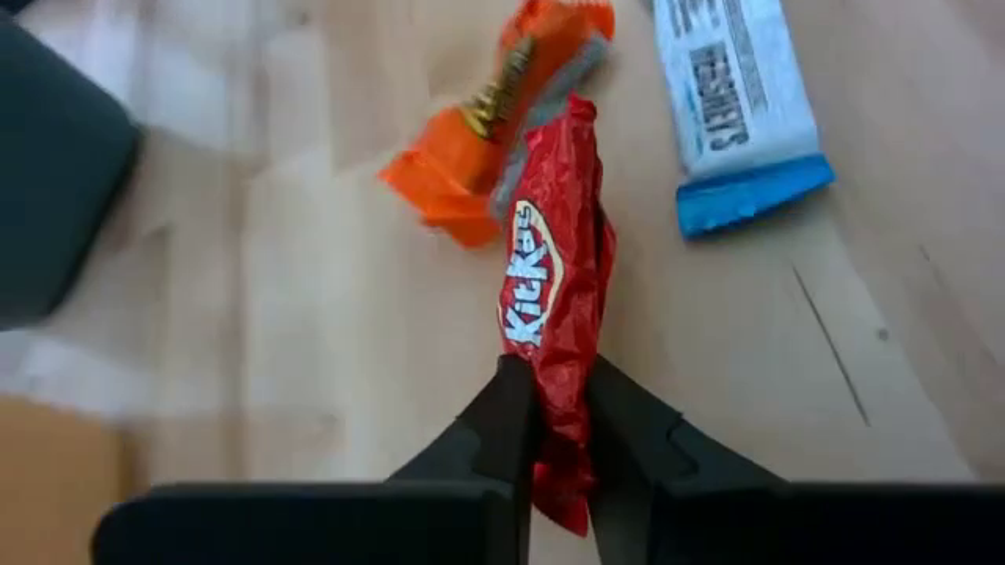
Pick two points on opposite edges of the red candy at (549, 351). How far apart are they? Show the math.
Physical size ≈ 8.4 cm
Endpoints: (536, 503), (572, 97)
Size in pixels = sqrt((572 - 536)^2 + (503 - 97)^2) = 408 px
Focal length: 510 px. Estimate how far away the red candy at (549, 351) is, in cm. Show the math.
Depth = focal length * physical size / size in pixels = 510 * 8.4 / 408 = 10.5 cm
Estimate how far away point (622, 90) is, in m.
0.14
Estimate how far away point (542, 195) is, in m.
0.11
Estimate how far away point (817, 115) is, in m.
0.12
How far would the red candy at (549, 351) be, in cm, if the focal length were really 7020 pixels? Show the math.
Depth = focal length * physical size / size in pixels = 7020 * 8.4 / 408 = 144.5 cm
